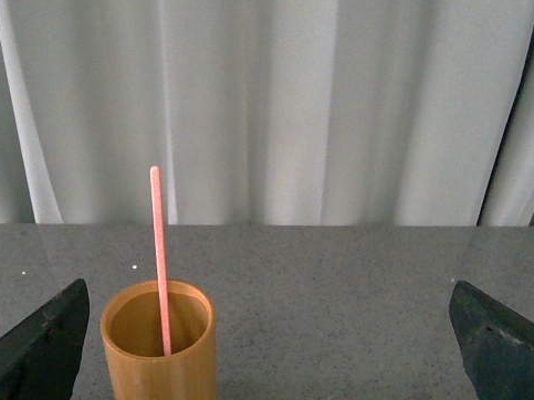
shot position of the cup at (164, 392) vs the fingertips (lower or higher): lower
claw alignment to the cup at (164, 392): 4.9 cm left and 19.4 cm down
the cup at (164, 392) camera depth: 29.5 cm
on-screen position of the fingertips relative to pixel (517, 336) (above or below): above
